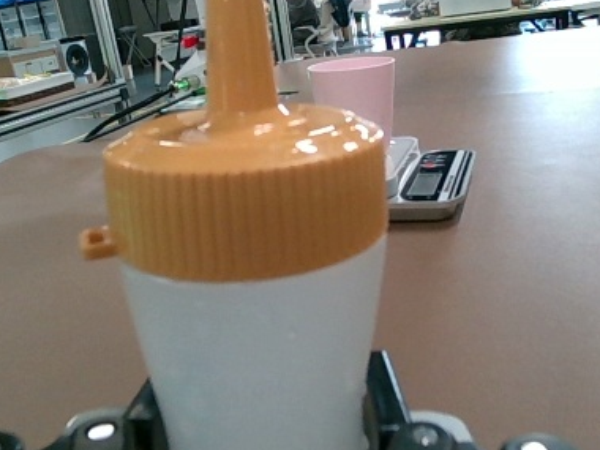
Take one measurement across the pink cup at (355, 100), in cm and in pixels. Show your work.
Physical size: about 6.6 cm
Edges: (315, 100), (392, 100)
Size in the image = 392 - 315 = 77 px
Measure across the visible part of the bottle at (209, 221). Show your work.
Physical size: about 5.1 cm
Edges: (109, 221), (386, 221)
Size in the image = 386 - 109 = 277 px
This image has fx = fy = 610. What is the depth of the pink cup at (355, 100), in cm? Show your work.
Depth = focal length * physical size / size in the image = 610 * 6.6 / 77 = 52.3 cm
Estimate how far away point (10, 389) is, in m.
0.333
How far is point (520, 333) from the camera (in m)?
0.318
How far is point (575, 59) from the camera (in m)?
1.149
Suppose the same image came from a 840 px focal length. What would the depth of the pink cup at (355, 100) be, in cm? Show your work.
Depth = focal length * physical size / size in the image = 840 * 6.6 / 77 = 72.0 cm
